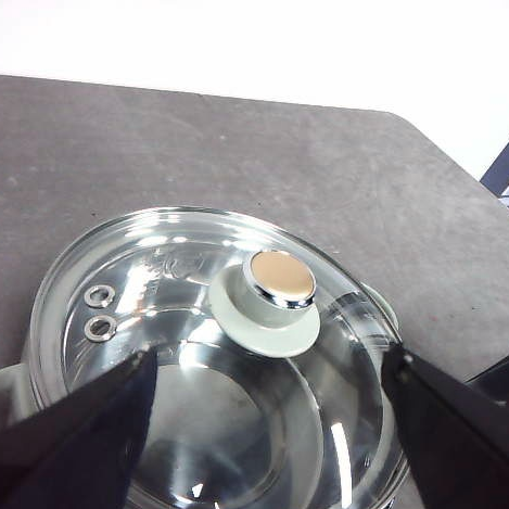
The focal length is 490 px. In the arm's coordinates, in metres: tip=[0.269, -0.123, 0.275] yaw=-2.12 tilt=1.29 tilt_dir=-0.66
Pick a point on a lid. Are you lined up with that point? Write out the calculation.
Lid: at (211, 359)
Where the gripper would land if it went straight down: below the image
Gap right in the image ≈ 0.025 m
Gap up in the image ≈ 0.184 m
Image right, in the arm's axes = (cos(yaw), sin(yaw)) = (cos(-2.12), sin(-2.12)) = (-0.522, -0.853)
Image up, in the arm's axes = (-sin(yaw), cos(yaw)) = (0.853, -0.522)
Move = gap right * image right + gap up * image up = 0.025 * (-0.522, -0.853) + 0.184 * (0.853, -0.522) = (0.144, -0.117) m
Target = tip + move = (0.269, -0.123) + (0.144, -0.117) = (0.413, -0.240) m
Length of the move = sqrt(0.144^2 + (-0.117)^2) = 0.186 m
Lined up (within 0.02 m)? 0.186 >= 0.02, so no
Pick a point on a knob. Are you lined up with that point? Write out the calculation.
Knob: at (275, 287)
Where the gripper would land if it went straight down: below the image
Gap right in the image ≈ 0.024 m
Gap up in the image ≈ 0.106 m
Image right, in the arm's axes = (cos(yaw), sin(yaw)) = (cos(-2.12), sin(-2.12)) = (-0.522, -0.853)
Image up, in the arm's axes = (-sin(yaw), cos(yaw)) = (0.853, -0.522)
Move = gap right * image right + gap up * image up = 0.024 * (-0.522, -0.853) + 0.106 * (0.853, -0.522) = (0.078, -0.076) m
Target = tip + move = (0.269, -0.123) + (0.078, -0.076) = (0.347, -0.199) m
Length of the move = sqrt(0.078^2 + (-0.076)^2) = 0.109 m
Lined up (within 0.02 m)? 0.109 >= 0.02, so no
